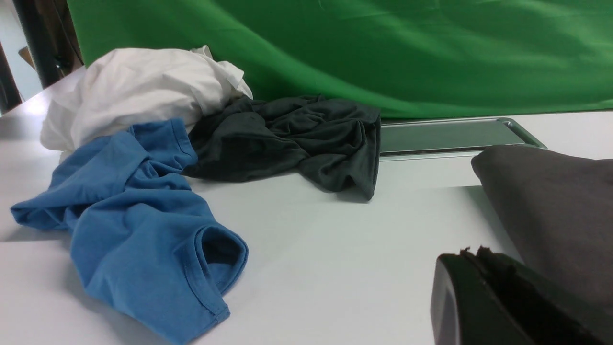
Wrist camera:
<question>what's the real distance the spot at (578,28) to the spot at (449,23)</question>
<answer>My estimate is 0.182 metres.</answer>
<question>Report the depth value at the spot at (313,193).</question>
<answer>Approximately 0.475 metres.</answer>
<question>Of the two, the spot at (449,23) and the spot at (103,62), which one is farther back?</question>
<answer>I think the spot at (449,23).</answer>
